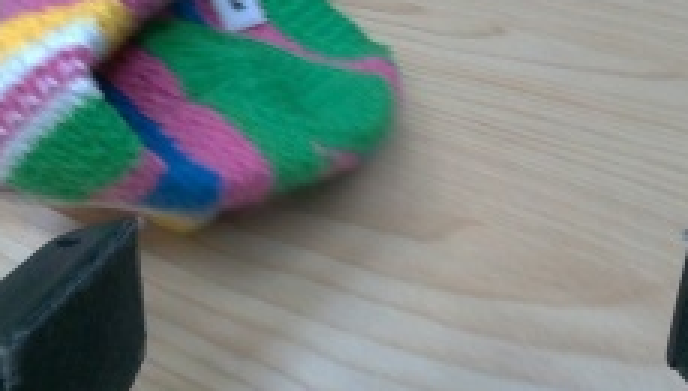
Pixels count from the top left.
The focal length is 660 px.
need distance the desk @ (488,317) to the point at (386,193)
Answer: approx. 4.8 cm
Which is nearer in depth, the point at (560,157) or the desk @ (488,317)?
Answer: the desk @ (488,317)
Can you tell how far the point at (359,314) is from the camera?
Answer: approx. 16.5 cm
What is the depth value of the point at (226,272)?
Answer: approx. 17.3 cm
